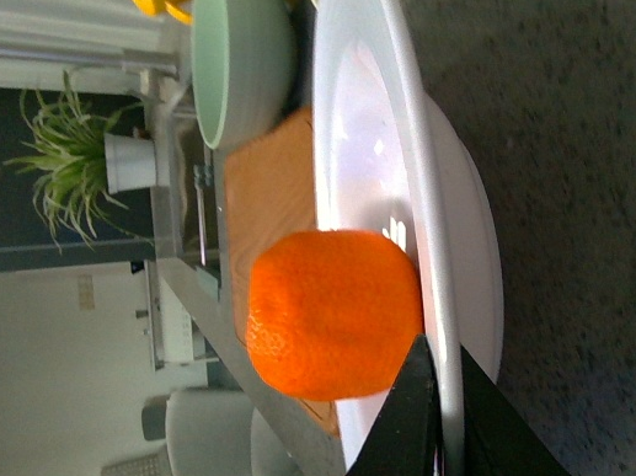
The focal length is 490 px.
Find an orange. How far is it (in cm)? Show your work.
Position in the image: (336, 300)
Edges: (334, 231), (334, 399)
Size in pixels = 399 - 231 = 168 px
Physical size ≈ 6.1 cm
Distance from the camera = focal length * physical size / size in pixels = 490 * 6.1 / 168 = 17.8 cm
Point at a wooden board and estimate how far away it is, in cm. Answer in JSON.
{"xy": [267, 177], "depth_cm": 37.9}
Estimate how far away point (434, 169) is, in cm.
7.8
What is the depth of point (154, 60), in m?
0.84
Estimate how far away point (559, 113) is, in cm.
15.2
